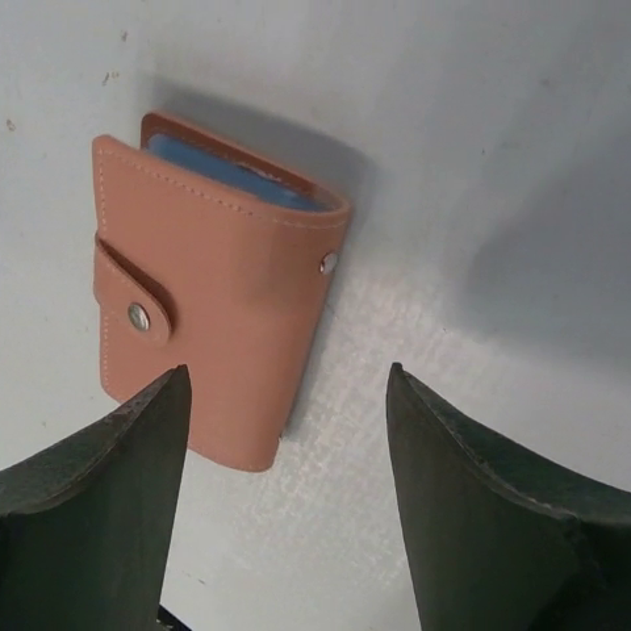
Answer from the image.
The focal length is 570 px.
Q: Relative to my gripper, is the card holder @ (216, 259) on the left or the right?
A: left
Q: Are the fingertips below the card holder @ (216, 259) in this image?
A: yes
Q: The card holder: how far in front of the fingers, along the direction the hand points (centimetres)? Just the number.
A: 3.2
